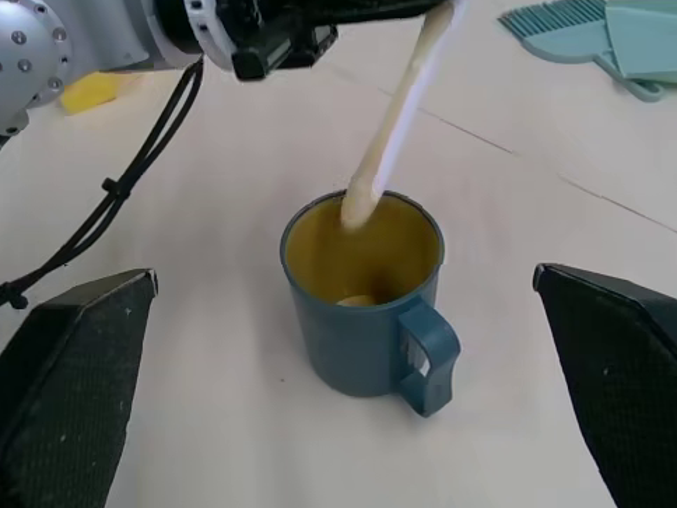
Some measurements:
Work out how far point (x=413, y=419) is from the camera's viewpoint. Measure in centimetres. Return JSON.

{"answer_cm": 31}

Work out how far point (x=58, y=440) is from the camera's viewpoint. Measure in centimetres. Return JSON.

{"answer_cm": 6}

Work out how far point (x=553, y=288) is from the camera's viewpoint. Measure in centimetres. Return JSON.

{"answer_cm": 10}

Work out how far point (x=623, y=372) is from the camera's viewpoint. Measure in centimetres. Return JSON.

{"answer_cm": 8}

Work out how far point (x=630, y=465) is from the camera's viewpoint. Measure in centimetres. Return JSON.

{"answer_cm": 8}

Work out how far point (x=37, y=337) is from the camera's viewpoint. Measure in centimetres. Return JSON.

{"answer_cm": 7}

